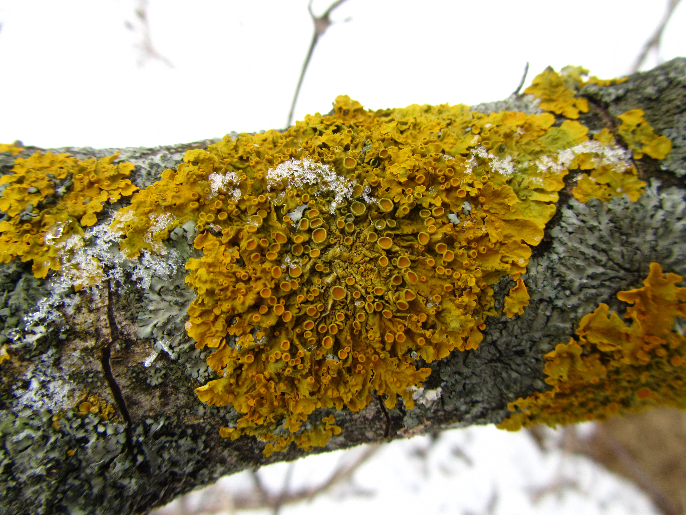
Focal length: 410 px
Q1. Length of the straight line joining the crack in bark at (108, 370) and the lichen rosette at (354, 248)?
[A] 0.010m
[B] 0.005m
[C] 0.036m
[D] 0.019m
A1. C

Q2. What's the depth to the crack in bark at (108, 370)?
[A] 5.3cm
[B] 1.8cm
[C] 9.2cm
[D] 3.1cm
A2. A

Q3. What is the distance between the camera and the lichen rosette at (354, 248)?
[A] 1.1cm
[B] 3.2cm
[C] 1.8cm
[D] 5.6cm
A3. D

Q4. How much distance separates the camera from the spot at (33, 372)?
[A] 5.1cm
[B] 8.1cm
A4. A

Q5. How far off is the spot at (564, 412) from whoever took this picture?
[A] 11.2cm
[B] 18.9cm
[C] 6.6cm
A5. C

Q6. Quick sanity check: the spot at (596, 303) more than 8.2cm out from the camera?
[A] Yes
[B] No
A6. B

